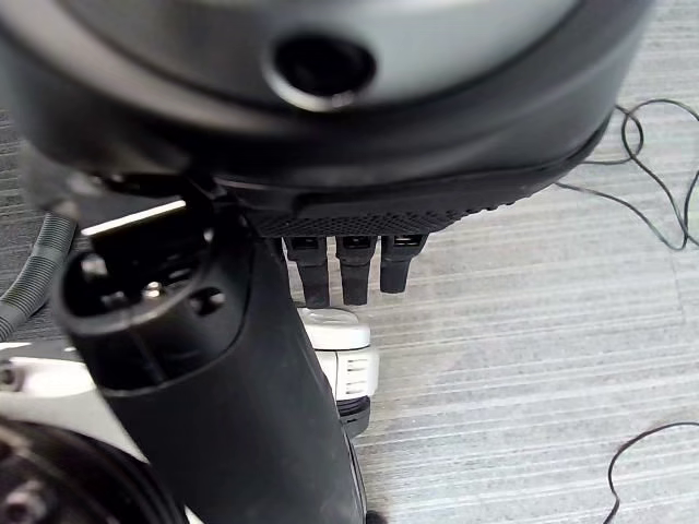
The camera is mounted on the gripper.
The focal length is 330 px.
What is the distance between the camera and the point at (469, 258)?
59.5 centimeters from the camera.

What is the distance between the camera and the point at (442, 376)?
58.9 centimeters from the camera.

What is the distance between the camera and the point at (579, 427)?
57.0 centimeters from the camera.

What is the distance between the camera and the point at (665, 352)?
56.7 centimeters from the camera.

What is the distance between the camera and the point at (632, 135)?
58.7 centimeters from the camera.

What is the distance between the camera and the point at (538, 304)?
58.4 centimeters from the camera.

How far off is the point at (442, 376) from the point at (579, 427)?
Looks like 24.7 centimeters.

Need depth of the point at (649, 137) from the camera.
About 58.5 centimeters from the camera.

